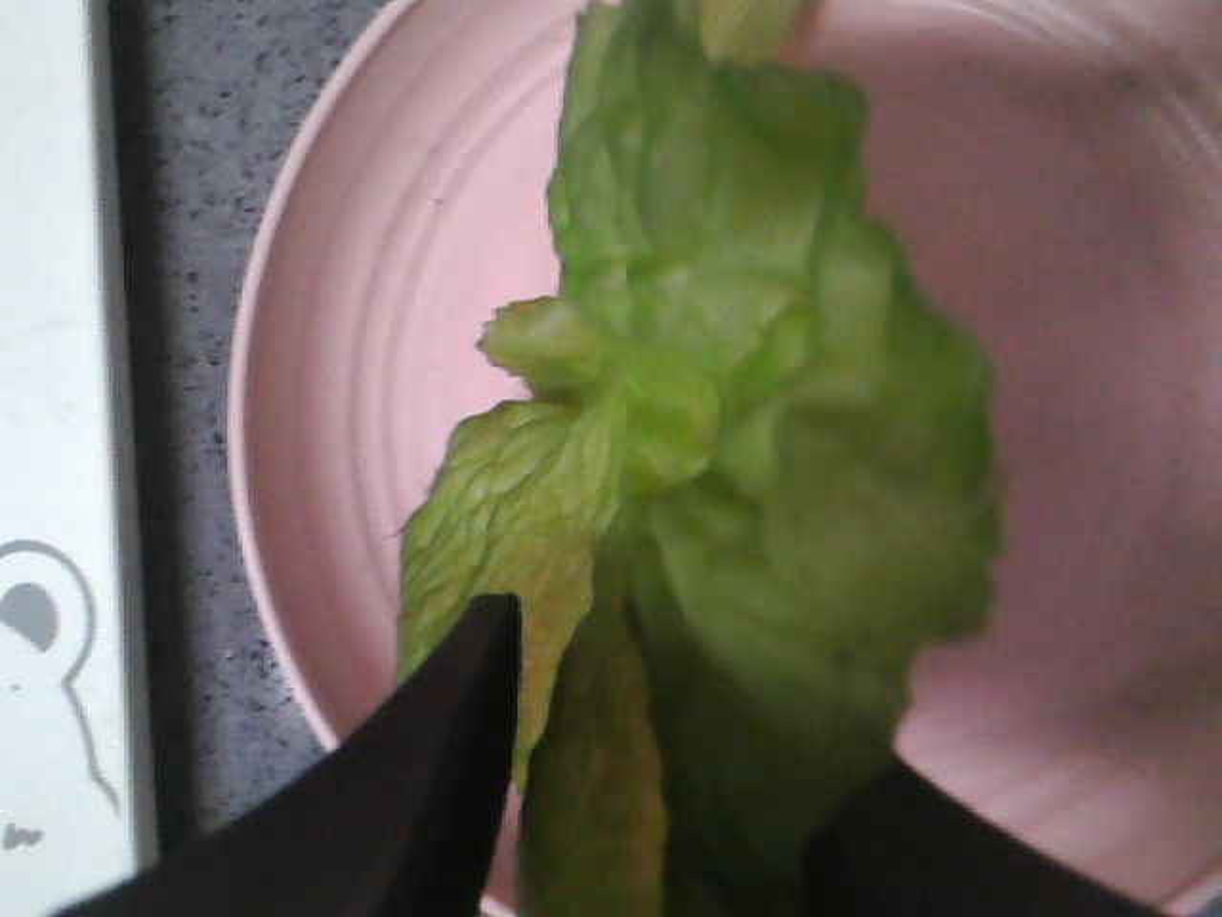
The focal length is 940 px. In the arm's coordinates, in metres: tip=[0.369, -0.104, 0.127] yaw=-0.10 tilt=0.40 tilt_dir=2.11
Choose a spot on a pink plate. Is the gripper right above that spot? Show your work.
Pink plate: at (1045, 134)
Going straight down, the gripper lands at: (611, 662)
Gap right in the image ≈ 0.060 m
Gap up in the image ≈ 0.078 m
Image right, in the arm's axes = (cos(yaw), sin(yaw)) = (cos(-0.10), sin(-0.10)) = (0.995, -0.100)
Image up, in the arm's axes = (-sin(yaw), cos(yaw)) = (0.100, 0.995)
Move = gap right × image right + gap up × image up = 0.060 × (0.995, -0.100) + 0.078 × (0.100, 0.995) = (0.067, 0.072) m
Target = tip + move = (0.369, -0.104) + (0.067, 0.072) = (0.436, -0.032) m
Distance to move = √(0.067² + 0.072²) = 0.098 m
Lined up (within 0.02 m)? 0.098 ≥ 0.02, so no
